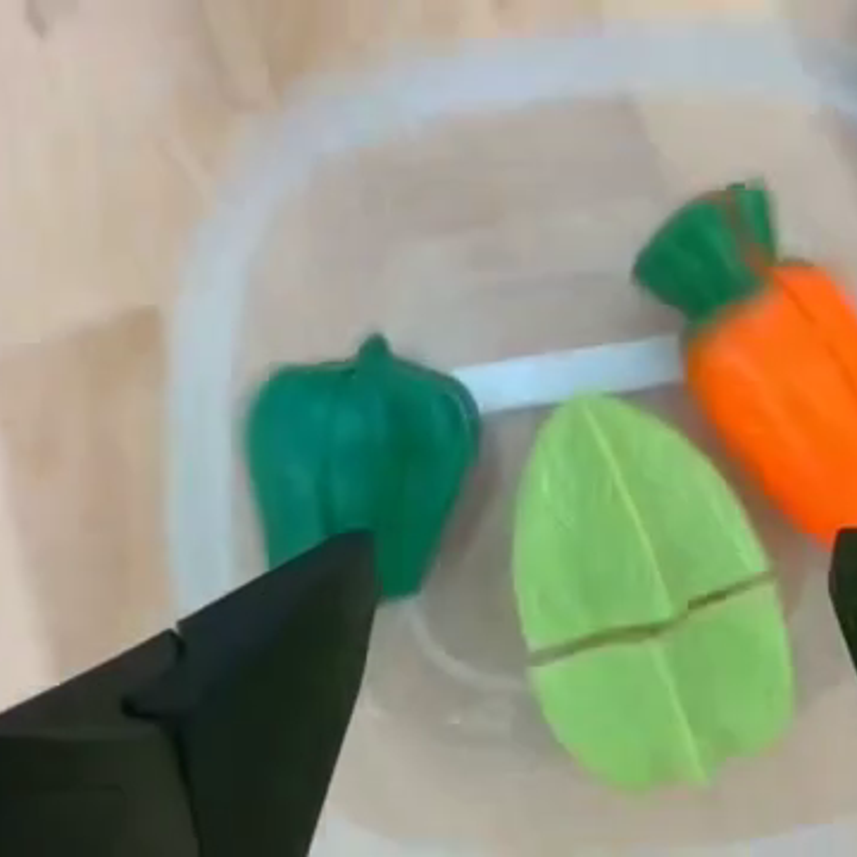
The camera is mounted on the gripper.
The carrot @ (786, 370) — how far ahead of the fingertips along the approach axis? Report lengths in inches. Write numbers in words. two inches
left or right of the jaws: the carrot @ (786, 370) right
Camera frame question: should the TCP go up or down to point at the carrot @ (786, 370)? up
